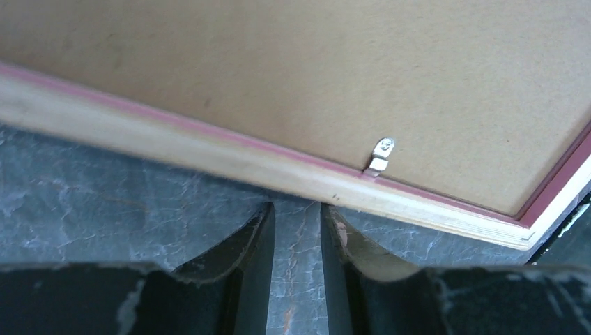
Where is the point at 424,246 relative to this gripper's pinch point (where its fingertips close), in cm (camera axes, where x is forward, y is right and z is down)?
(4.1, 8.1, 3.0)

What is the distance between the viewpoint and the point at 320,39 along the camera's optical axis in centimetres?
10.9

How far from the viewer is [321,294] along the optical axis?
189 millimetres

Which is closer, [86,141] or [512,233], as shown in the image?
[86,141]

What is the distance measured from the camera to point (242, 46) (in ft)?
0.344

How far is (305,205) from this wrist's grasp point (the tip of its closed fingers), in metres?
0.007

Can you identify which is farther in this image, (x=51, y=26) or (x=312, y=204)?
(x=312, y=204)

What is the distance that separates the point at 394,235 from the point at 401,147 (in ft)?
0.212

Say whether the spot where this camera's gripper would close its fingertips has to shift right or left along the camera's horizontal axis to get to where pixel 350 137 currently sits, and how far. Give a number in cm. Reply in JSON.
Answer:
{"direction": "right", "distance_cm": 2.4}

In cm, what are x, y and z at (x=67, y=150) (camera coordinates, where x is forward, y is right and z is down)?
(11.7, -9.1, -0.7)

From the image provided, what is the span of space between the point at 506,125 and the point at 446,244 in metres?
0.085

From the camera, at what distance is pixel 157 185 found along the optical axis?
13.2 centimetres

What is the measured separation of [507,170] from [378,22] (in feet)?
0.364

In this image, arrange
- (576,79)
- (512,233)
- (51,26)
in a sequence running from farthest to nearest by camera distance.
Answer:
(512,233), (576,79), (51,26)

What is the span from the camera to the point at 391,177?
147 millimetres

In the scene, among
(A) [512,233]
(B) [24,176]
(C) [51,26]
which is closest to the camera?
(C) [51,26]

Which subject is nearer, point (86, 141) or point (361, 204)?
point (86, 141)

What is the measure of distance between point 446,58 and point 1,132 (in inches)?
6.85

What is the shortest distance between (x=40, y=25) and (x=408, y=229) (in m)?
0.187

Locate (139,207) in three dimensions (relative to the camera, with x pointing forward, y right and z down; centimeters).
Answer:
(13.5, -7.3, 1.8)

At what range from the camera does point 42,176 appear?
0.392 ft

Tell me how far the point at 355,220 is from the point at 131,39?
130 millimetres

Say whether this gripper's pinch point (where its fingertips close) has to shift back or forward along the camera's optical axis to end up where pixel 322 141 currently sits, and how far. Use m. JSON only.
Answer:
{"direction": "back", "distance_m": 0.020}

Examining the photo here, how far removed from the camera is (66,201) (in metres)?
0.126

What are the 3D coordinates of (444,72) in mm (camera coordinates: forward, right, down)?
(127, 61, -41)

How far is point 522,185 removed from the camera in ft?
0.553

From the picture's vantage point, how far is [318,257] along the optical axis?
0.174 metres
